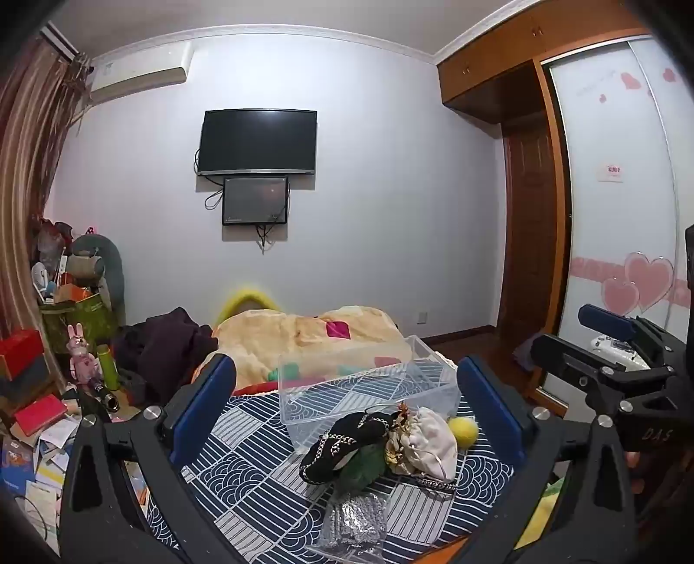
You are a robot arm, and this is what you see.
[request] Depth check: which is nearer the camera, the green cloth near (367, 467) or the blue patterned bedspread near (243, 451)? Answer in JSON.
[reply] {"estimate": "green cloth"}
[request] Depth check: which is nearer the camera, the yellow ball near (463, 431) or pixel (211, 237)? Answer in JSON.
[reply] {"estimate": "yellow ball near (463, 431)"}
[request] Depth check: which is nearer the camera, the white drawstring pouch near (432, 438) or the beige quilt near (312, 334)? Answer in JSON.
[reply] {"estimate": "white drawstring pouch"}
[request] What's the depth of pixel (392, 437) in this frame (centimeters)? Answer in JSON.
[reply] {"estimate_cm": 26.7}
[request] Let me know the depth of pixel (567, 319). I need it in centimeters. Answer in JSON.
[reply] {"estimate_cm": 103.5}
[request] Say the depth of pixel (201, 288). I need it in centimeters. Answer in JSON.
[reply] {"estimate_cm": 149.2}
